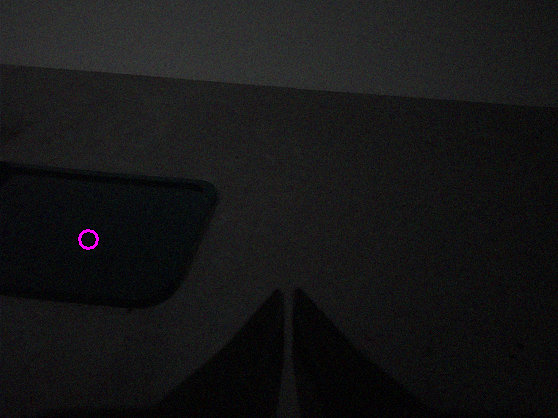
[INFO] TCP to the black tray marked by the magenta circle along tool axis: 18.0 cm.
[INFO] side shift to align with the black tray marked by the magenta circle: 15.8 cm left.
